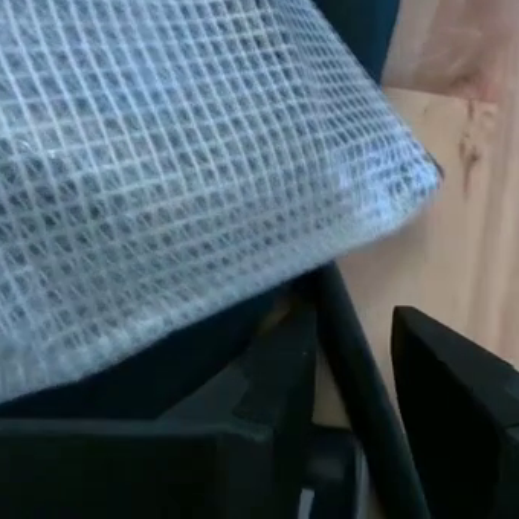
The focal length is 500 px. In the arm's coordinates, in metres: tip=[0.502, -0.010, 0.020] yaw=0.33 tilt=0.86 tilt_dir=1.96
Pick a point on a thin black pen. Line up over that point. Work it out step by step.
Thin black pen: pixel (348, 353)
Spot straight below the gripper: (352, 341)
Offset right in the image ~ -0.001 m
Offset up in the image ~ -0.003 m
Image right, in the arm's axes = (cos(yaw), sin(yaw)) = (cos(0.33), sin(0.33)) = (0.946, 0.324)
Image up, in the arm's axes = (-sin(yaw), cos(yaw)) = (-0.324, 0.946)
Move = offset right * image right + offset up * image up = -0.001 * (0.946, 0.324) + (-0.003) * (-0.324, 0.946) = (0.000, -0.003) m
Target = tip + move = (0.502, -0.010) + (0.000, -0.003) = (0.502, -0.013) m
Distance to move = sqrt(0.000**2 + (-0.003)**2) = 0.003 m
Lined up before moving (within 0.02 m)? 0.003 < 0.02, so yes
